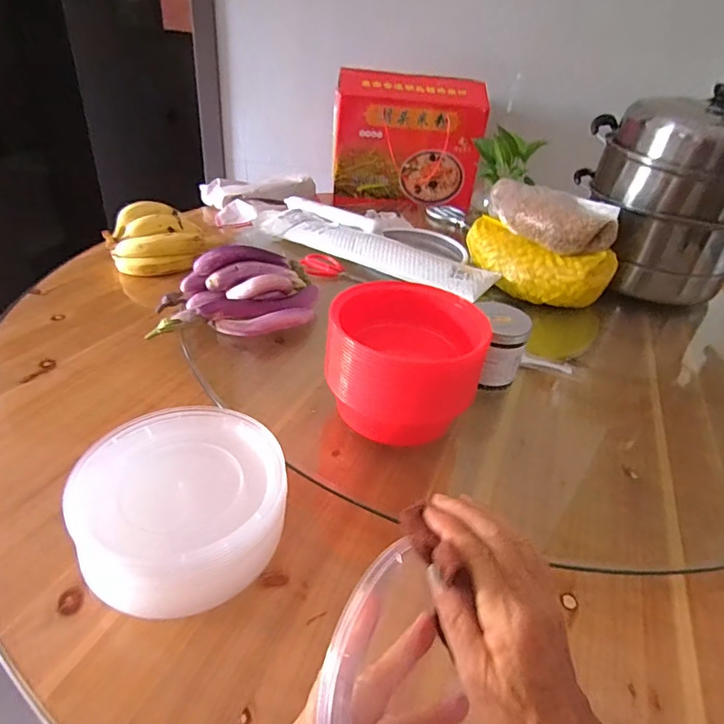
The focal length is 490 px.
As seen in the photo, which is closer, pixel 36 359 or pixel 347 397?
pixel 347 397

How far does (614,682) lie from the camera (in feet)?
1.26

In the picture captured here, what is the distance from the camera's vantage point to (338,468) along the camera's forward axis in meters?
0.54

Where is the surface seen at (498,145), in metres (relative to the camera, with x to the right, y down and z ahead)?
(0.292, -0.463, 1.042)

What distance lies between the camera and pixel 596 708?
0.37 metres

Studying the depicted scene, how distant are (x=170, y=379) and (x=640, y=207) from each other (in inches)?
33.56

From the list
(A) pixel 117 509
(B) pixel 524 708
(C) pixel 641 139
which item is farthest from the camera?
(C) pixel 641 139

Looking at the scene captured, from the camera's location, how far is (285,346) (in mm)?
733

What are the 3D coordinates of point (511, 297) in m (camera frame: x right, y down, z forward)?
(0.265, -0.113, 0.862)

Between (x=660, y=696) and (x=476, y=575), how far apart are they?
24.5cm

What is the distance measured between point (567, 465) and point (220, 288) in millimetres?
526

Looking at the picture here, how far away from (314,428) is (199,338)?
235mm

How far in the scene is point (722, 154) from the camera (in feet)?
2.58

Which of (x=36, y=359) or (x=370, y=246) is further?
(x=370, y=246)

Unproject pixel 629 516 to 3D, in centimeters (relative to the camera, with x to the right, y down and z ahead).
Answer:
(28.6, 16.5, 52.0)

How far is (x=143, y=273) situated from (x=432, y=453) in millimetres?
621

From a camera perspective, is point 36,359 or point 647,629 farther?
point 36,359

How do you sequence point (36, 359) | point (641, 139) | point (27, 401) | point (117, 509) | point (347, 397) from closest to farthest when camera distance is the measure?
point (117, 509) < point (347, 397) < point (27, 401) < point (36, 359) < point (641, 139)

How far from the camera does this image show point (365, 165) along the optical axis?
1.27m

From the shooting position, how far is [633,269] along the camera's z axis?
0.90 metres

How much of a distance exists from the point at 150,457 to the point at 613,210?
28.86 inches

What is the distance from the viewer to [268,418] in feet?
1.93

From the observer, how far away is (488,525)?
11.75 inches
